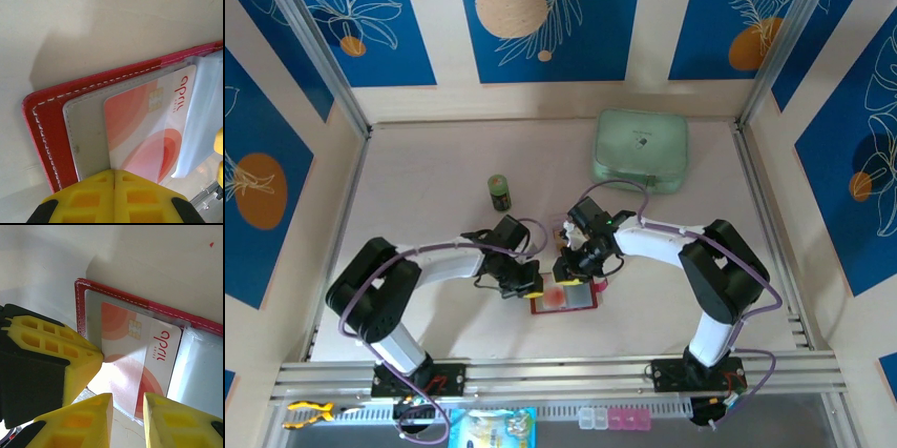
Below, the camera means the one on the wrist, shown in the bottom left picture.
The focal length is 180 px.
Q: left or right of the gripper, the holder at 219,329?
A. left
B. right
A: B
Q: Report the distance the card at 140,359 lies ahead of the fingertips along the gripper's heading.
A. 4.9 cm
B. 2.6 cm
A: B
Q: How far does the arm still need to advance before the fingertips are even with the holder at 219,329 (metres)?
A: 0.005 m
